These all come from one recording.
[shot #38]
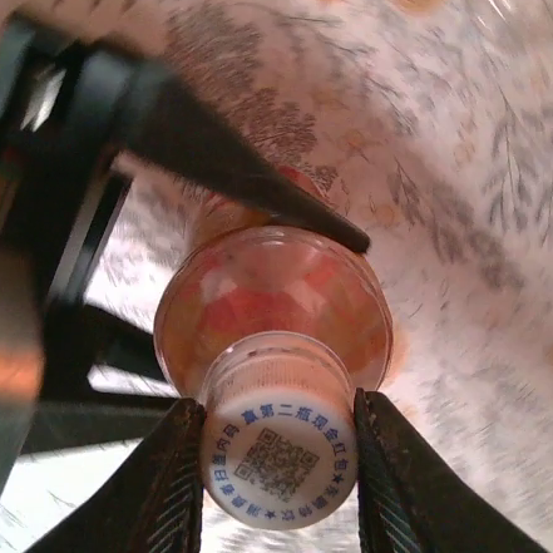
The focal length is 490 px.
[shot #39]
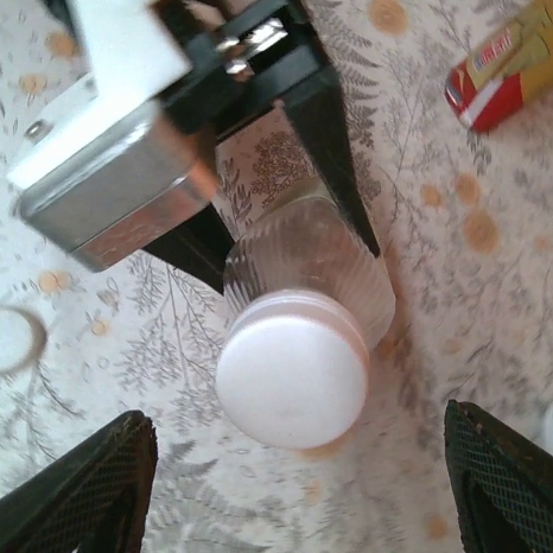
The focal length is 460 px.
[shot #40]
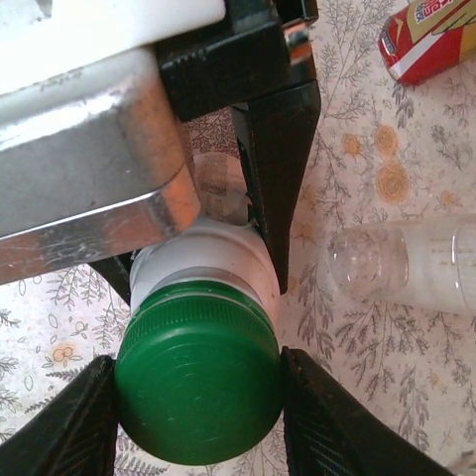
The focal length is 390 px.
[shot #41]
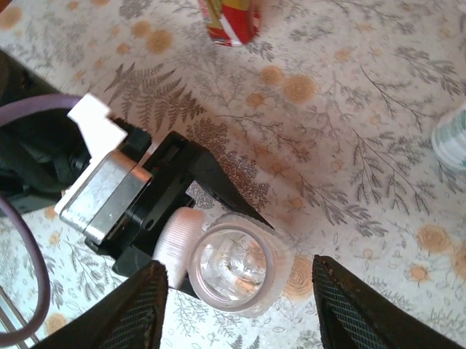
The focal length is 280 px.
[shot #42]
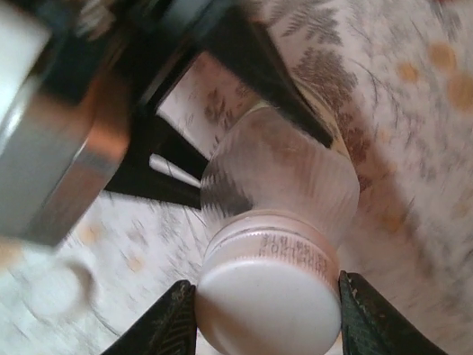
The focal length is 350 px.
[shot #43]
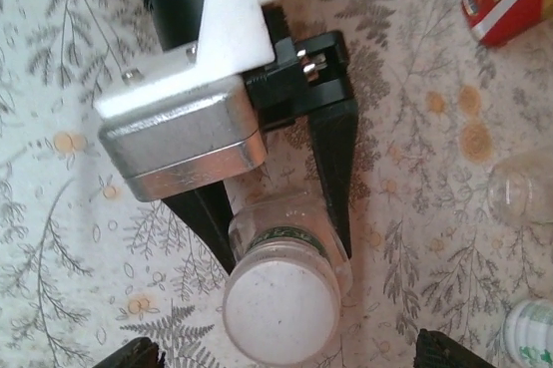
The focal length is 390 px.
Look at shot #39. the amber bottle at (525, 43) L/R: right
